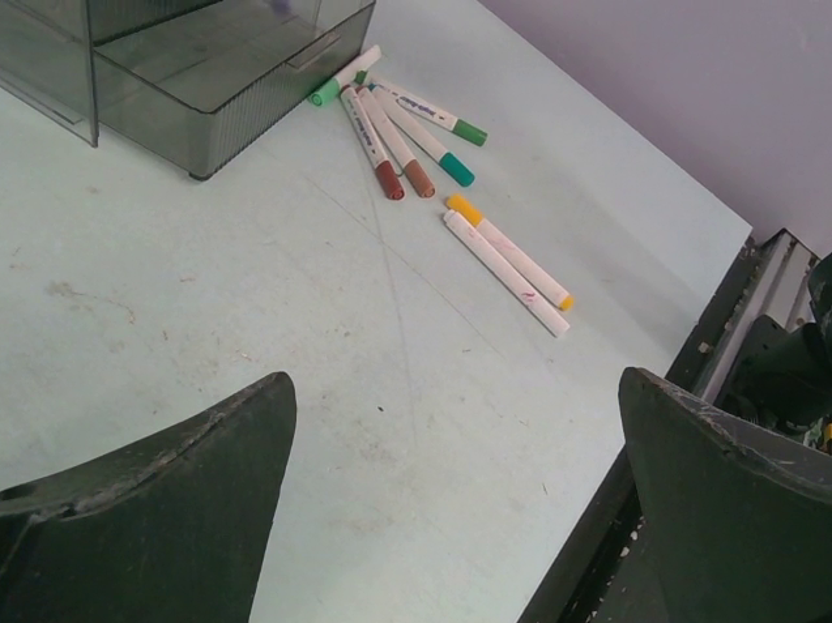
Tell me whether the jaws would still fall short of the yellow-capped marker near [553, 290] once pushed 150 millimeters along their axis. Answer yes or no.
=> yes
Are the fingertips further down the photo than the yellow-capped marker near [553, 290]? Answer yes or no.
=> yes
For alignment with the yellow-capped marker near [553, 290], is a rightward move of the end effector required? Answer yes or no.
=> yes
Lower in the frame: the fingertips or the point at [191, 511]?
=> the point at [191, 511]
